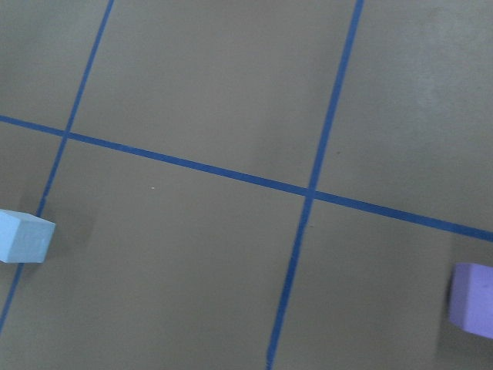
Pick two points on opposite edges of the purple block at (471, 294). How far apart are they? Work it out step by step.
Actual span ≈ 5.9 cm
Opposite edges: (471, 264), (471, 332)
Span in pixels = 332 - 264 = 68 px
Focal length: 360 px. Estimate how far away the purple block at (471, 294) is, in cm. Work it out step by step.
Distance = focal length * actual span / span in pixels = 360 * 5.9 / 68 = 31.2 cm
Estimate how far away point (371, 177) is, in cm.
41.8
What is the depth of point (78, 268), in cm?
50.6
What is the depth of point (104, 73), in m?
0.56
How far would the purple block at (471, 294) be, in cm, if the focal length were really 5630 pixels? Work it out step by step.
Distance = focal length * actual span / span in pixels = 5630 * 5.9 / 68 = 488.5 cm
